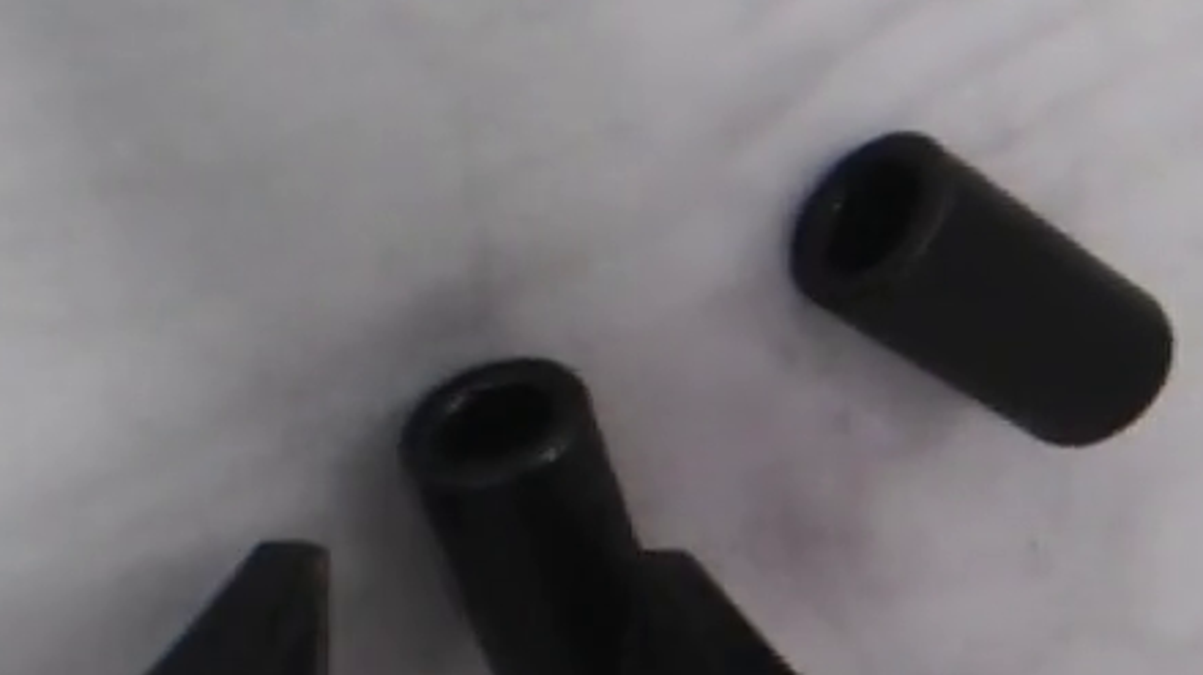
What width must the gripper clear to close on the short black cylindrical metal sleeve near (914, 247)? [mm] Use a full sentence. A grasp on the short black cylindrical metal sleeve near (914, 247) requires a jaw opening of about 17 millimeters.
How long is the short black cylindrical metal sleeve near (914, 247) please? [mm] Use a full sentence. The object referred to as the short black cylindrical metal sleeve near (914, 247) is roughly 38 millimeters long.
